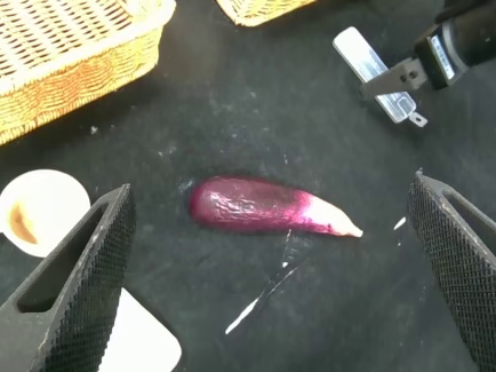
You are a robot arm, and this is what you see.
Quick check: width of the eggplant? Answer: roughly 3.9 centimetres
